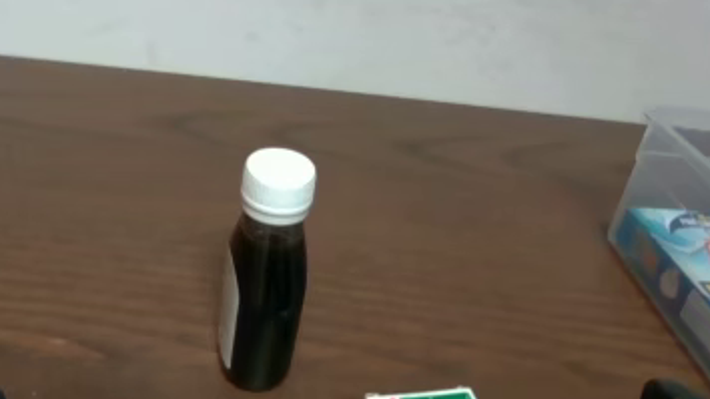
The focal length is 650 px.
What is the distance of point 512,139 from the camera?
0.604 meters

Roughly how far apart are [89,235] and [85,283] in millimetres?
43

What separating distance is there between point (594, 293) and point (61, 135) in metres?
0.390

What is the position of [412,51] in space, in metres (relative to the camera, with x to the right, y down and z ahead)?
(0.053, -0.139, 0.615)

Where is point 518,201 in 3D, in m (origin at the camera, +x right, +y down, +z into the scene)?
(0.124, 0.001, 0.510)

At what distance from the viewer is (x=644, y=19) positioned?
627 mm

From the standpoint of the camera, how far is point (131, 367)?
1.000ft

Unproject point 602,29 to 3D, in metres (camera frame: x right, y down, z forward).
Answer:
(0.232, -0.161, 0.627)

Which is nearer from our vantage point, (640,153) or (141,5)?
(640,153)

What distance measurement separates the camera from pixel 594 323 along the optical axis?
40.1 centimetres

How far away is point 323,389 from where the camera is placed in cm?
31.8

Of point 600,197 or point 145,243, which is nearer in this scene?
point 145,243

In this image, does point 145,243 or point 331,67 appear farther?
point 331,67

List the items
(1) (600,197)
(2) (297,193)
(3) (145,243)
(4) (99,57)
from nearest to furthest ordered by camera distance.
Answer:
(2) (297,193) < (3) (145,243) < (1) (600,197) < (4) (99,57)

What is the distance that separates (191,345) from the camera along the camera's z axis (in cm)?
32.5

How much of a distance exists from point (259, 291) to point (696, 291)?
0.265 metres

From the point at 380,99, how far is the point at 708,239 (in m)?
0.313

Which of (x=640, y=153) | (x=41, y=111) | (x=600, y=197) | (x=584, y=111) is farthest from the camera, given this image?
(x=584, y=111)

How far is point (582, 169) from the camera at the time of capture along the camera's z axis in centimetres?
57.8

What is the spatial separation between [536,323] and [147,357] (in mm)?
221

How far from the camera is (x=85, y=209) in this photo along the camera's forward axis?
403 mm

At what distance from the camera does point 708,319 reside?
381 millimetres

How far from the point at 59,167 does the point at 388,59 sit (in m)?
0.316
